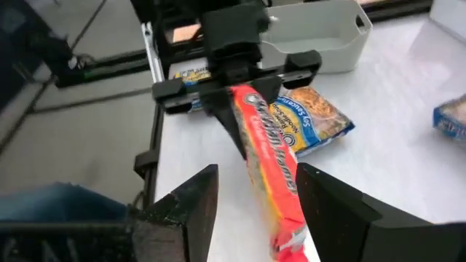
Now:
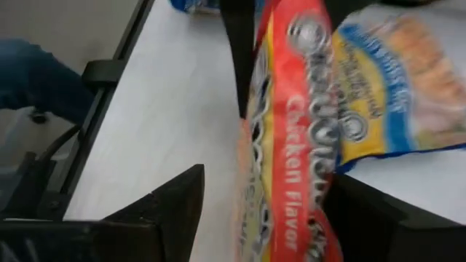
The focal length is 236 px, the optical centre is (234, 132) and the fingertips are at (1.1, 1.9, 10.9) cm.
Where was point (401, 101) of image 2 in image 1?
[306, 122]
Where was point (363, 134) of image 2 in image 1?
[294, 141]
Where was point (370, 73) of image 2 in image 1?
[288, 114]
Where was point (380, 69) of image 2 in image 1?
[292, 110]
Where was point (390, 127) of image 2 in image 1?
[305, 135]
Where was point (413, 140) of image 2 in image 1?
[317, 137]
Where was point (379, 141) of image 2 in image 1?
[302, 142]
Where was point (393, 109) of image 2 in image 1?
[304, 126]
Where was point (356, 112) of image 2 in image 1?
[287, 133]
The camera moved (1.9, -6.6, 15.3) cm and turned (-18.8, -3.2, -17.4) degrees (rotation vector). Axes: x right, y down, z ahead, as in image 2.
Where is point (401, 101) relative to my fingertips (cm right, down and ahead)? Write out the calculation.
In image 1: (306, 122)
Lens distortion: small
With the camera's turn undone = (306, 122) rotated by (18.8, 3.2, 17.4) degrees = (337, 67)
Disparity in x = 337 - 401 = -64 px
Pixels from centre = 337 - 234 = 103 px
Depth = (focal length × move right - pixels from centre × move ahead) / disparity = (236 × 1.9 - 103 × 15.3) / (-64) = (448.4 - 1575.9) / (-64) = -1127.5 / (-64) = 17.6 cm
Right of the camera ≈ 12.6 cm
Down from the camera ≈ -2.3 cm
From the fingertips = (right, down, depth) - fingertips = (12.6, -2.3, 17.6) - (1.1, 1.9, 10.9) = (11.5, -4.2, 6.7) cm
Would closing now pinch that exact spot? no
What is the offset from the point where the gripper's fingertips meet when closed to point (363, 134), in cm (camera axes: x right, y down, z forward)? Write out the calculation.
In image 1: (294, 141)
Lens distortion: small
With the camera's turn undone = (294, 141) rotated by (18.8, 3.2, 17.4) degrees = (317, 83)
Disparity in y = 83 - 134 = -51 px
Pixels from centre = 83 - 132 = -49 px
Depth = (focal length × move down - pixels from centre × move ahead) / disparity = (236 × (-6.6) - (-49) × 15.3) / (-51) = (-1557.6 - (-749.7)) / (-51) = -807.9 / (-51) = 15.8 cm
Right of the camera = (x - centre x) × depth / focal length = (363 - 234) × 15.8 / 236 = 8.6 cm
Down from the camera = (y - centre y) × depth / focal length = (134 - 132) × 15.8 / 236 = 0.1 cm
From the fingertips = (right, down, depth) - fingertips = (8.6, 0.1, 15.8) - (1.1, 1.9, 10.9) = (7.5, -1.8, 4.9) cm
Would closing now pinch that exact spot? no
